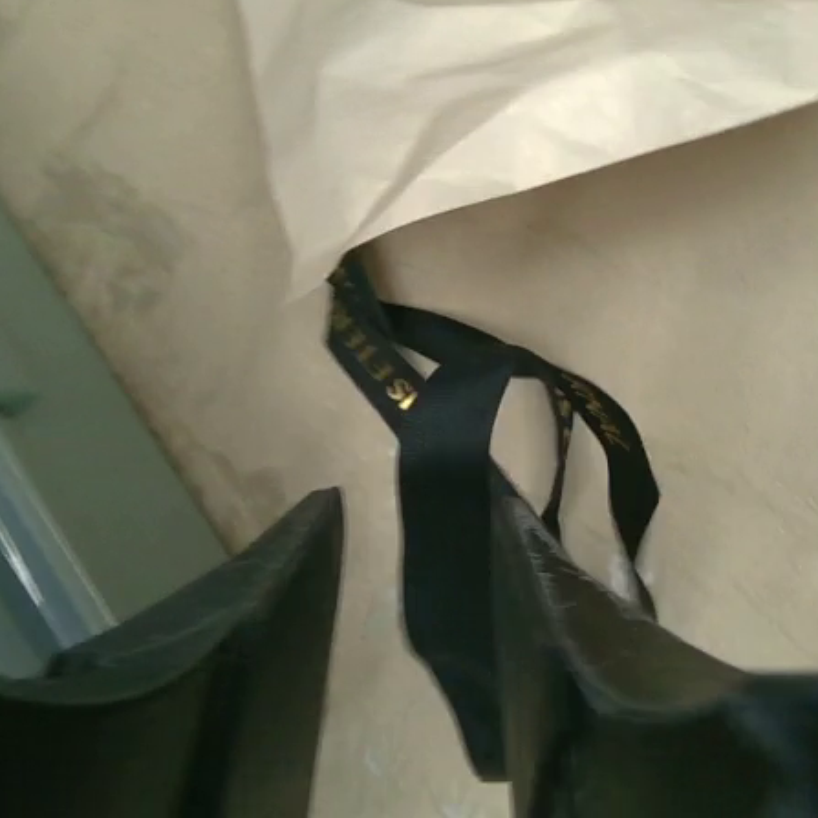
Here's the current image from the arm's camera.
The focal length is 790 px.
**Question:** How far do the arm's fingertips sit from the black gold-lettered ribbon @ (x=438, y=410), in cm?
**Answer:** 16.9 cm.

